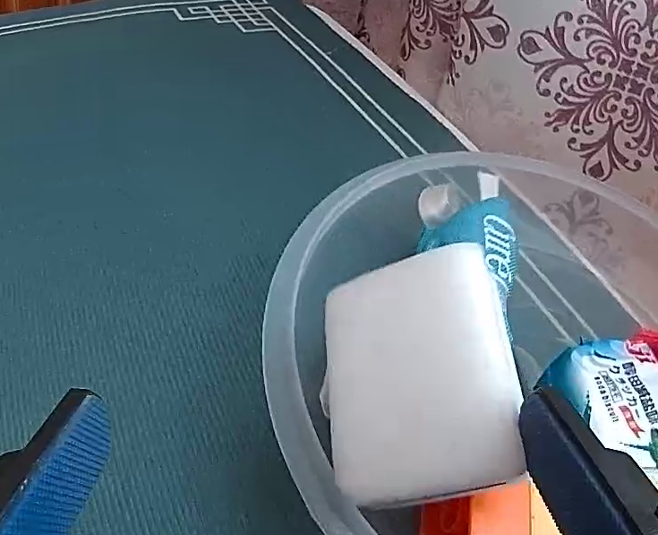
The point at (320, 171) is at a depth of 0.277m.
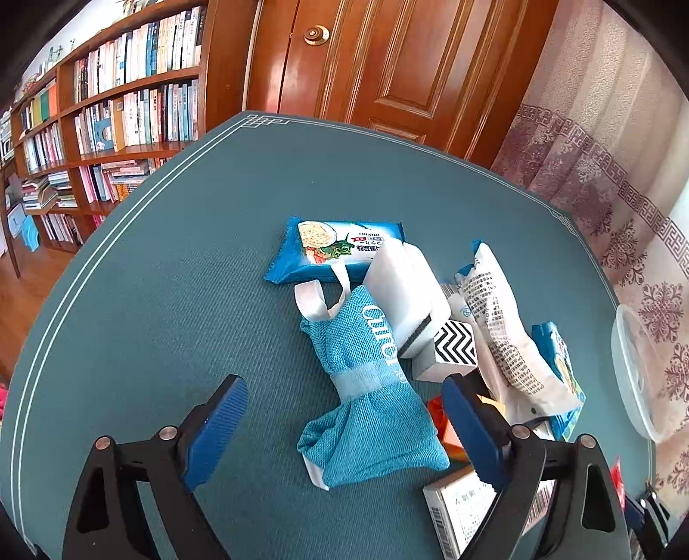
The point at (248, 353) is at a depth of 0.146m.
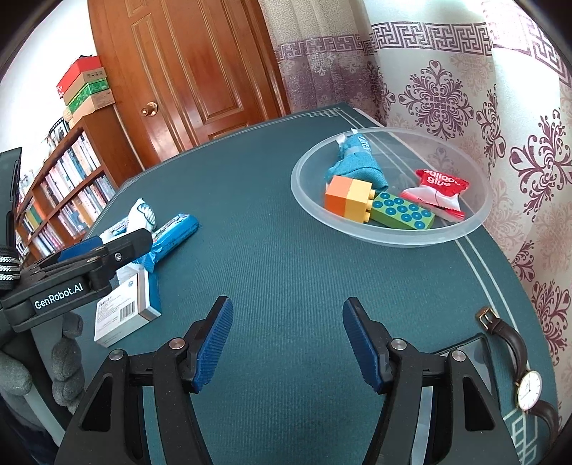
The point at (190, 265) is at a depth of 0.228m.
